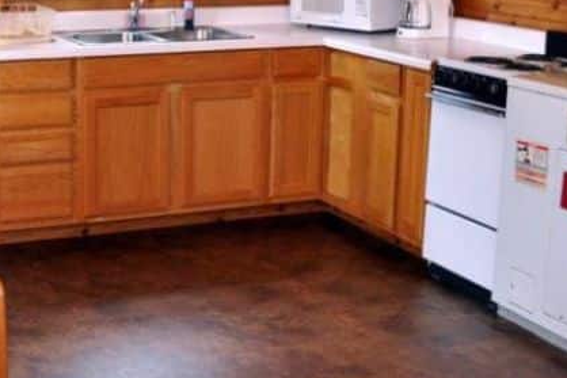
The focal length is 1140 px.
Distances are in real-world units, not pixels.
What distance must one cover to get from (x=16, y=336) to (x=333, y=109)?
2.02 metres

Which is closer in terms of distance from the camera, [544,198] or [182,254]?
[544,198]

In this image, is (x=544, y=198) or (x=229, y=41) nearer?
(x=544, y=198)

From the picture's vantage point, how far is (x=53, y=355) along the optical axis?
147 inches

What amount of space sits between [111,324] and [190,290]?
0.48 meters

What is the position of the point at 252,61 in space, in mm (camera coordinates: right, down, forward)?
(-139, -576, 5132)

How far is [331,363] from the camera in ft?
12.4

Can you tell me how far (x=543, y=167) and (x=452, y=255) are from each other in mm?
696

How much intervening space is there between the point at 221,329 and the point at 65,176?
122 centimetres

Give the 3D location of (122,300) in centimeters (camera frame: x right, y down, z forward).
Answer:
(-61, 42, 430)

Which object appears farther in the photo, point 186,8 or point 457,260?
point 186,8

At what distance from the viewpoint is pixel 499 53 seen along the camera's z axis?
4.81m

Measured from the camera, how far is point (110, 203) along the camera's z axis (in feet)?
16.3

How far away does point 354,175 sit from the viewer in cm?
514

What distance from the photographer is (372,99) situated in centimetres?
495

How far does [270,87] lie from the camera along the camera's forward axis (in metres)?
5.20

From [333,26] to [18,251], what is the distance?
71.8 inches

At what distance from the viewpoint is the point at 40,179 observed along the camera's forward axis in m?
4.82

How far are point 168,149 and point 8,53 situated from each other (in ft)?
2.80

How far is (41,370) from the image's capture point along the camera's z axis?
3.61 m

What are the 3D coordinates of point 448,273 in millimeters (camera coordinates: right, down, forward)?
(640, 328, 4556)
